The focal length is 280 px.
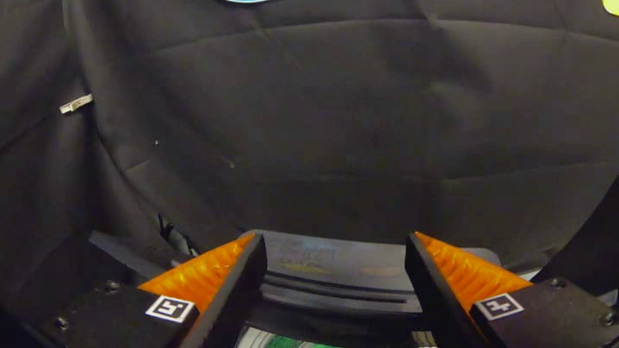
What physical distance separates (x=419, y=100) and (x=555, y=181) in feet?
1.575

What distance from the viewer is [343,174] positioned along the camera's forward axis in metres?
0.651

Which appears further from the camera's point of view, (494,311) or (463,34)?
(463,34)

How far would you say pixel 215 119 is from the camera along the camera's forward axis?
623mm

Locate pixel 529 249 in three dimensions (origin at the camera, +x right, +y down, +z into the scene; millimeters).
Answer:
(743, 344, 731)

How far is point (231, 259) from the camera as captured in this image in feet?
0.437

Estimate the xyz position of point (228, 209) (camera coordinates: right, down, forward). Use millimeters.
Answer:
(-248, 131, 839)

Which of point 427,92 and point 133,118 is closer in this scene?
point 427,92

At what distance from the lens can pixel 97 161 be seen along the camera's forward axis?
73.0 centimetres

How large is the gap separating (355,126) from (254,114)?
0.725ft

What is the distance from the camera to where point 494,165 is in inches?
21.56

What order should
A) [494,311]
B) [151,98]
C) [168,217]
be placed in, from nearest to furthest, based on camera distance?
[494,311] → [151,98] → [168,217]

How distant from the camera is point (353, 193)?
0.683 meters

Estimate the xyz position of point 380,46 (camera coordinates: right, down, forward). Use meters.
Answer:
(0.126, -0.259, 0.445)

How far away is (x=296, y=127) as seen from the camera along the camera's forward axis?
593mm

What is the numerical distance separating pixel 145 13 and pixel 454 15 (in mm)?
667

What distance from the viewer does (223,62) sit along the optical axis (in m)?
0.524

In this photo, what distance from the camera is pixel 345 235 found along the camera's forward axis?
799 mm

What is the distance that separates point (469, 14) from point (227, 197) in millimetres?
790

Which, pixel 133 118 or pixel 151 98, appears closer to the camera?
pixel 151 98

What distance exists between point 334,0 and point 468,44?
26.4 centimetres

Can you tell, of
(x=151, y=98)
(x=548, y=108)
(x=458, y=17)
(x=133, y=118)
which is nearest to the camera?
(x=458, y=17)

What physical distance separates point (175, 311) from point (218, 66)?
569 mm
